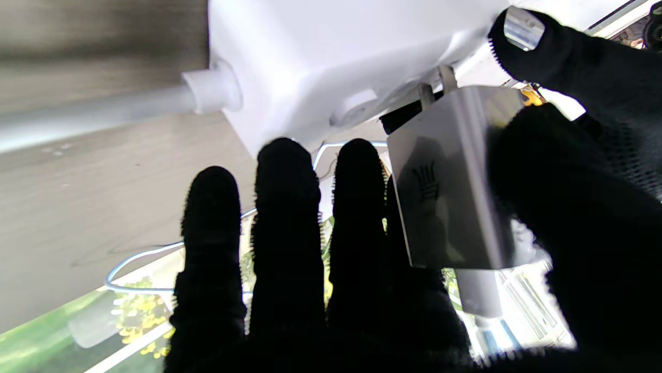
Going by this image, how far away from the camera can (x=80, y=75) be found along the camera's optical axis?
0.069 meters

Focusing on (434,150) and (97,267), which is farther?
(97,267)

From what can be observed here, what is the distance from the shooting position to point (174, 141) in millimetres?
123

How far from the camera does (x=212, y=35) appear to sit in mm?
74

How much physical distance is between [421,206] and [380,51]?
0.162 ft

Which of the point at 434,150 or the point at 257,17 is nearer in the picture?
the point at 257,17

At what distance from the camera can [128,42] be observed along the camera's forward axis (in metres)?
0.067

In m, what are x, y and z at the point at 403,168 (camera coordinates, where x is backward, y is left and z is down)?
(-0.102, -0.025, -0.006)

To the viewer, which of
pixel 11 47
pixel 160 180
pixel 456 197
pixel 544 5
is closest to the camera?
pixel 11 47

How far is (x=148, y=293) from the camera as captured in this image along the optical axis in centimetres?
38.4

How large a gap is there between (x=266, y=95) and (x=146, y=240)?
9.46 inches

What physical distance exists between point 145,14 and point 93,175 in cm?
7.7

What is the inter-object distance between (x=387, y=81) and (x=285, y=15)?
0.129 feet

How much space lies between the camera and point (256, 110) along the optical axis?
0.075 meters

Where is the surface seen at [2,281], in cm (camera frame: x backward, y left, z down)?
(-15.9, 17.8, 5.2)

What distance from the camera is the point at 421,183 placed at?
0.096m

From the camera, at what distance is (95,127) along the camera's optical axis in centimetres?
5.4

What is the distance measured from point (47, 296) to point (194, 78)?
0.287m

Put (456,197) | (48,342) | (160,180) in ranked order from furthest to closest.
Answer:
(48,342), (160,180), (456,197)

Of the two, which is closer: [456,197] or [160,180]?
[456,197]

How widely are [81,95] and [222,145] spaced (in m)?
0.081

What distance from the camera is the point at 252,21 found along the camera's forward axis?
64 millimetres

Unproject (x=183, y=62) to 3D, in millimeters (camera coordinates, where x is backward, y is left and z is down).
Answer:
(-83, 42, -35)
